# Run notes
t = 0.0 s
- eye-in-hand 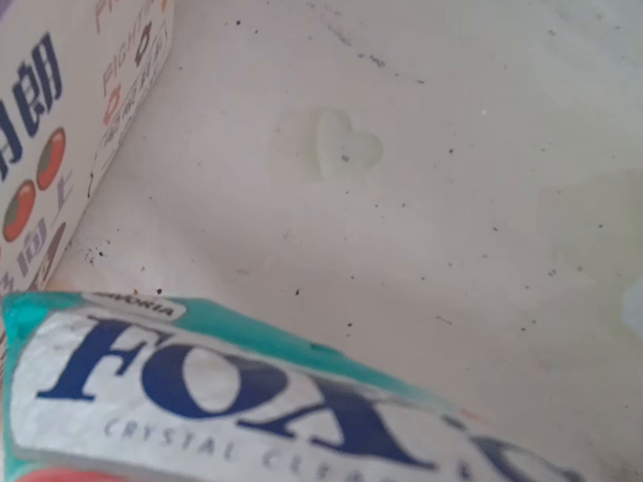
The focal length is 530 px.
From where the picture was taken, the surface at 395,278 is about 25.6 cm away.
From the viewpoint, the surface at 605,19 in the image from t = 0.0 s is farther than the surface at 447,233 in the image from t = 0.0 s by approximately 7.7 cm.
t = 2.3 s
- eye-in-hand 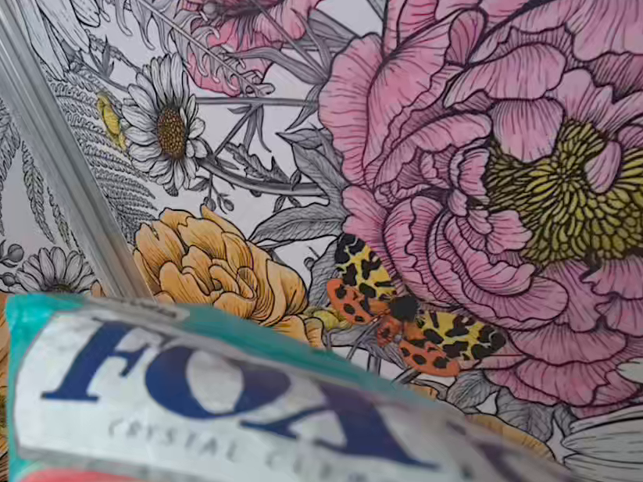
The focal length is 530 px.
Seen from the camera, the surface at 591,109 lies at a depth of 39.2 cm.
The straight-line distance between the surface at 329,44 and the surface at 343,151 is 7.6 cm.
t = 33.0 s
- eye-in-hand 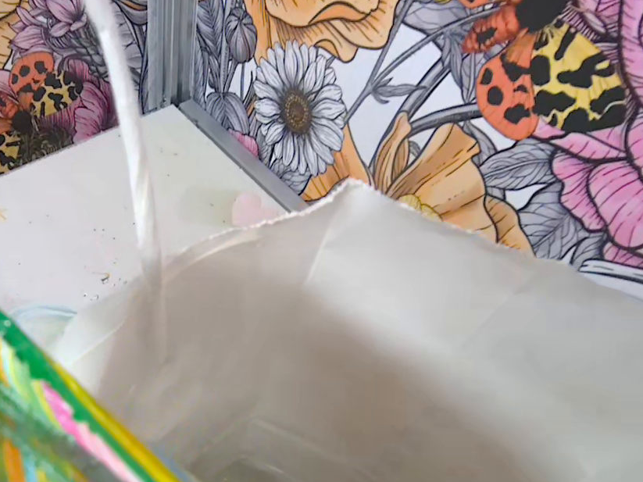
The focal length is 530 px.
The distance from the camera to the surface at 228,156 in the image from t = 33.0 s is 62.4 cm.
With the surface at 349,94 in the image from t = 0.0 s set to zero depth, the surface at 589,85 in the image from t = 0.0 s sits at 4.6 cm.
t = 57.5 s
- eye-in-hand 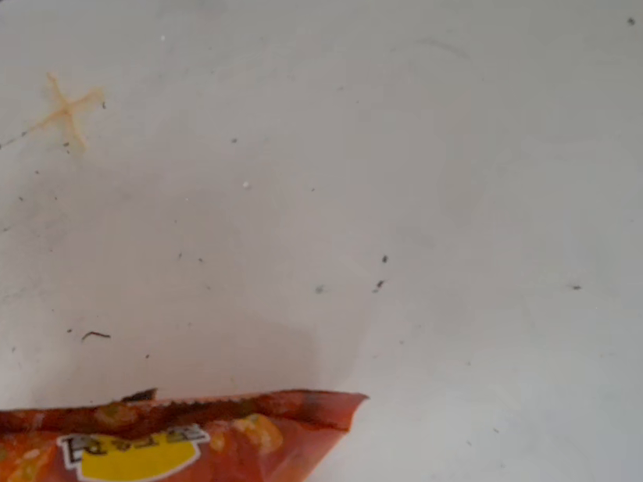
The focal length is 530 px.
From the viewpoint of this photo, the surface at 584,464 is 17.3 cm away.
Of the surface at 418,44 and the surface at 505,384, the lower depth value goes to the surface at 505,384.
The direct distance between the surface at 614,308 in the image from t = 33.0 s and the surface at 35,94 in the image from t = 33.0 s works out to 58.1 cm.
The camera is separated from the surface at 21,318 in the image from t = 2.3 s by 7.4 cm.
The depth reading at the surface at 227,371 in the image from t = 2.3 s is 7.2 cm.
